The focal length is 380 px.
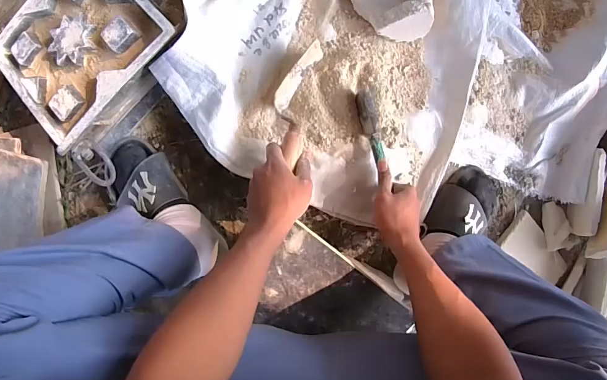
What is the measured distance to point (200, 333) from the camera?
326 mm

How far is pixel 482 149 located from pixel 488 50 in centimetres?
18.5

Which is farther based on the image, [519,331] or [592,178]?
[592,178]

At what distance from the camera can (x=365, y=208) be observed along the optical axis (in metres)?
0.616

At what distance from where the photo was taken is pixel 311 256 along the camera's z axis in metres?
0.511

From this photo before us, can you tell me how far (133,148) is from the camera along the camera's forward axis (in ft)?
1.792

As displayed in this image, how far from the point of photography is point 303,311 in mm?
521

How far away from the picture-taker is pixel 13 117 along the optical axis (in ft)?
1.804

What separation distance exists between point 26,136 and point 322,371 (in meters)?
0.620

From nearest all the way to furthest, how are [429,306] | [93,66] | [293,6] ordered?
[429,306], [93,66], [293,6]

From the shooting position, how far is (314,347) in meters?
0.465

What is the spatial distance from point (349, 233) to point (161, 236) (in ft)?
1.001

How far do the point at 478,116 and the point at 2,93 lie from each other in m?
0.894

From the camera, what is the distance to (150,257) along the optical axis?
442 mm

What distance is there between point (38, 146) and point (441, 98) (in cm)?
70.6

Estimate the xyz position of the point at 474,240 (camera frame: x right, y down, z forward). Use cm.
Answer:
(27.4, 7.7, 56.0)

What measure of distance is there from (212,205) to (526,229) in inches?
23.32

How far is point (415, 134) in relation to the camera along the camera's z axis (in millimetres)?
613

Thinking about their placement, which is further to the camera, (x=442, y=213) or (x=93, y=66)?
(x=442, y=213)

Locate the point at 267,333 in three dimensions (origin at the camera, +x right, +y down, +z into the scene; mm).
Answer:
(-48, 194, 489)

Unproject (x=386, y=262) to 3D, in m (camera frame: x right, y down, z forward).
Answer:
(0.146, 0.125, 0.644)

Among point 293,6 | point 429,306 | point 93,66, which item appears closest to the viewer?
point 429,306

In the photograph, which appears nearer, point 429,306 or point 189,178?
point 429,306
